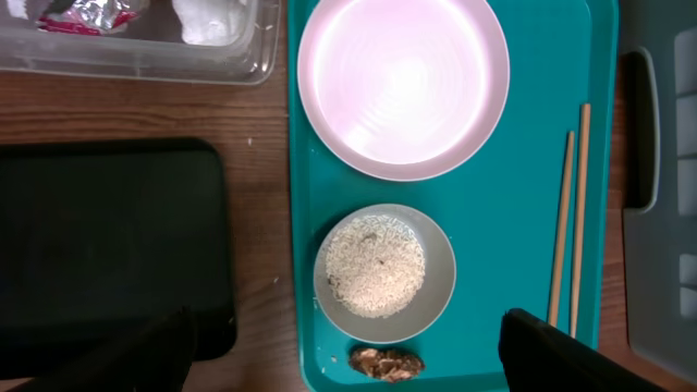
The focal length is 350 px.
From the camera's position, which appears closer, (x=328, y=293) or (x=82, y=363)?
(x=82, y=363)

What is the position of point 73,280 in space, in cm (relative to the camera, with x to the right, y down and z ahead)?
(-24.5, 7.4, 31.1)

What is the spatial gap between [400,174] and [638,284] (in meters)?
0.277

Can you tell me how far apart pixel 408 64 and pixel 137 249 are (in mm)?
295

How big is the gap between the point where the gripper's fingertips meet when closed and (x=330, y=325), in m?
0.263

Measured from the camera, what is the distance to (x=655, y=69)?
313mm

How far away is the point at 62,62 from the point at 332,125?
23.0 cm

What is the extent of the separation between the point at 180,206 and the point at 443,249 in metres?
0.238

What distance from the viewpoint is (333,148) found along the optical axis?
0.306 meters

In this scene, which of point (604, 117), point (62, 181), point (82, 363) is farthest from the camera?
point (604, 117)

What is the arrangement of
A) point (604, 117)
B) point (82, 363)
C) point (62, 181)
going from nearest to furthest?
point (82, 363)
point (62, 181)
point (604, 117)

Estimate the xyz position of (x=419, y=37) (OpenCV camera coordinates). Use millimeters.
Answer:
(63, -143, 316)

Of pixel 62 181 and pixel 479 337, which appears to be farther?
pixel 479 337

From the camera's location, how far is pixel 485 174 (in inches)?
13.45

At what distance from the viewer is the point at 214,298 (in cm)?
32.7

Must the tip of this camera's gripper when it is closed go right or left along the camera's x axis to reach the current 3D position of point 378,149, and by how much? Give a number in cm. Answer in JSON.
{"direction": "right", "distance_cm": 2.7}

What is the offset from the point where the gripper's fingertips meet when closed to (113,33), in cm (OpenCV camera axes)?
(-14.3, -13.4, 11.9)

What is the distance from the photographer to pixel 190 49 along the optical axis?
0.221 meters

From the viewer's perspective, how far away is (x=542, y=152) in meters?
0.345

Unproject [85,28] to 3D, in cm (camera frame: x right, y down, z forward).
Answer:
(-15.6, -9.9, 20.7)

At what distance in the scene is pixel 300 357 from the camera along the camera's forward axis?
330 millimetres

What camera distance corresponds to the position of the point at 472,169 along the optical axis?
340 millimetres

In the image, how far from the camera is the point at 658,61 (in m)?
0.310

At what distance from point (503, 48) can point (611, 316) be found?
304 mm

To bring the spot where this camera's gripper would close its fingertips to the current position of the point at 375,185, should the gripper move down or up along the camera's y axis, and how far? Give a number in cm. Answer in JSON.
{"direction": "up", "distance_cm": 4.4}

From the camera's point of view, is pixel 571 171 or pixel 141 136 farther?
pixel 571 171

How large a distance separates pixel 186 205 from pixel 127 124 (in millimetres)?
86
